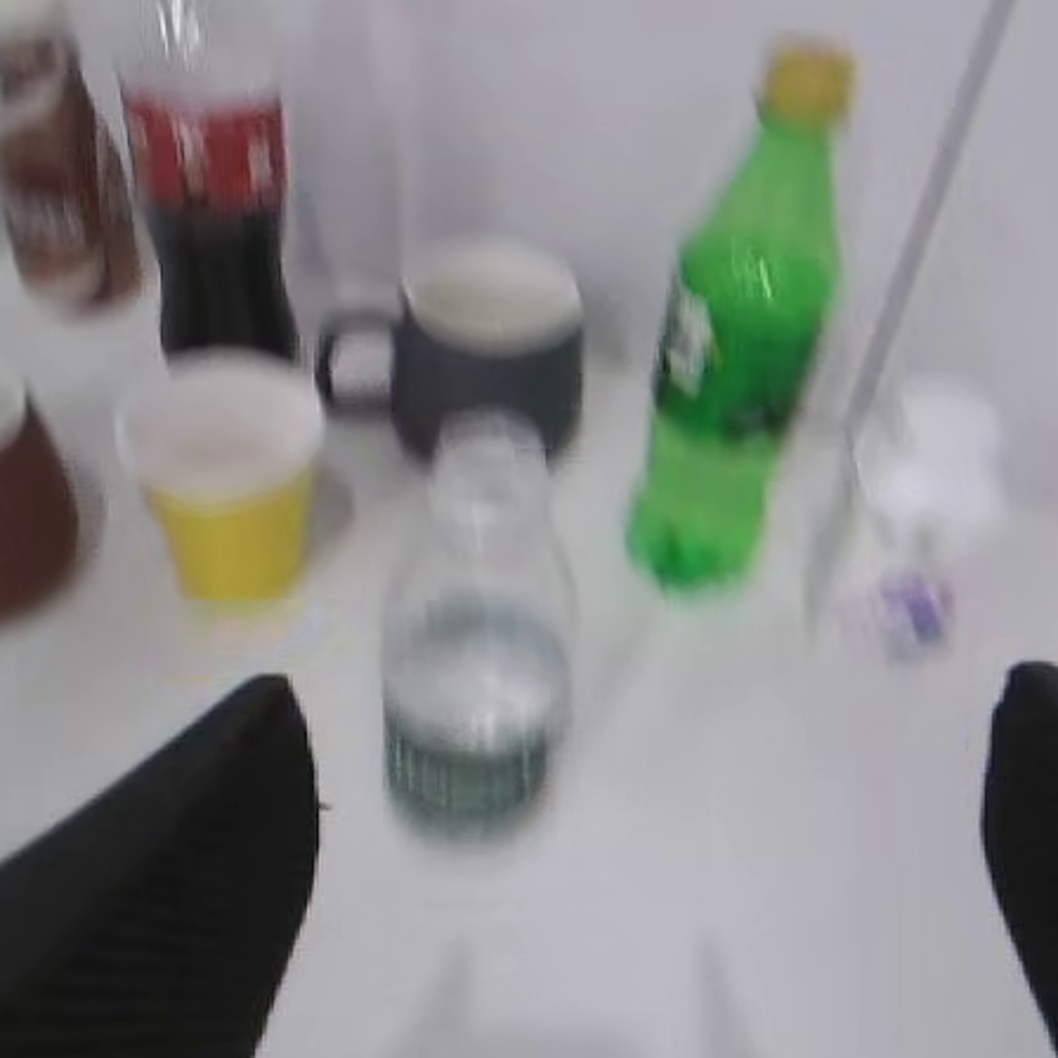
Operator: If this image were shown on a transparent display and viewed from its back, is the cup to the right or left of the bottle at (756, 277)?
Robot: right
Operator: When the bottle at (756, 277) is spotted after the cup during a straight side-to-side glance across the photo, toward which side, left or right, is the glance moving?
Robot: right
